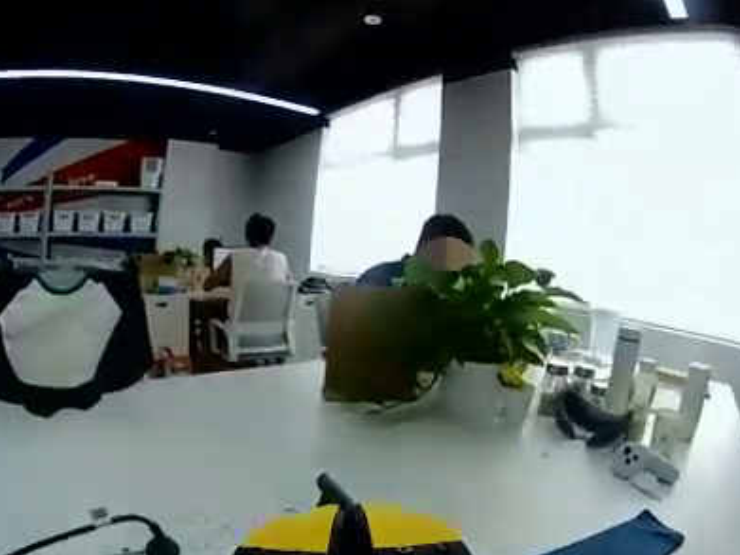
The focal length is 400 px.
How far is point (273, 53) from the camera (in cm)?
273.9
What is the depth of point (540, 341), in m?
0.79
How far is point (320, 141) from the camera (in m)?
4.14
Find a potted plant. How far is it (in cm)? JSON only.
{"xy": [485, 311], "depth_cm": 73.8}
